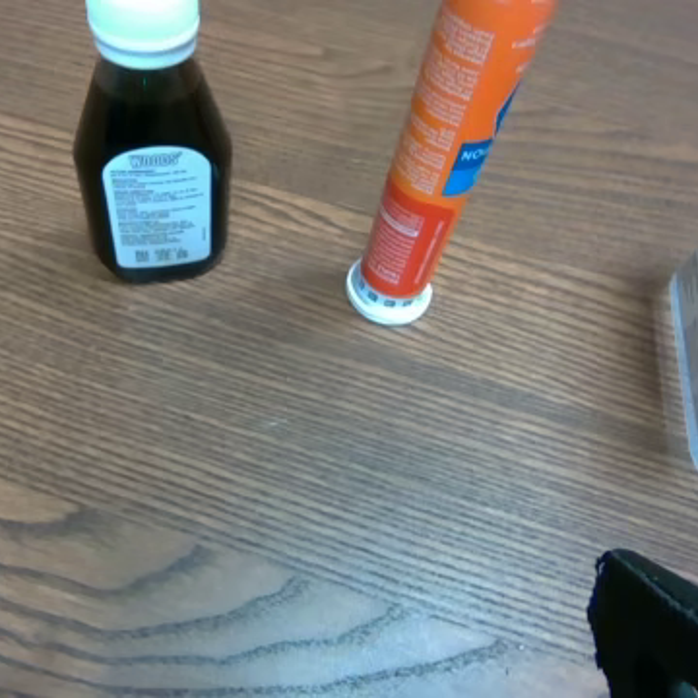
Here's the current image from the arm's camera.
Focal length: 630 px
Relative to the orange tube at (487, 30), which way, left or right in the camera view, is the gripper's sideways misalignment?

left

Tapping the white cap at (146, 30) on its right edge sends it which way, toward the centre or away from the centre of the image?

away from the centre

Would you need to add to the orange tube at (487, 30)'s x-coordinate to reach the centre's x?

no

